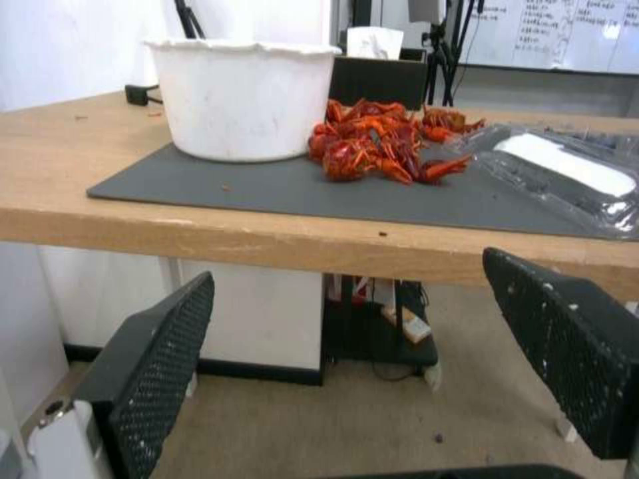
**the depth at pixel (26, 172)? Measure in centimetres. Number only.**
32.4

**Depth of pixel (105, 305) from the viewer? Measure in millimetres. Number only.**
1146

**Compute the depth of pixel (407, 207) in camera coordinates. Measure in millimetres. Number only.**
276

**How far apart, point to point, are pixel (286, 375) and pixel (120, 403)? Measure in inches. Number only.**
45.4

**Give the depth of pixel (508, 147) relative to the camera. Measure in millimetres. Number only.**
349

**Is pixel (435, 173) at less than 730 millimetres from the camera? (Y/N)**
Y

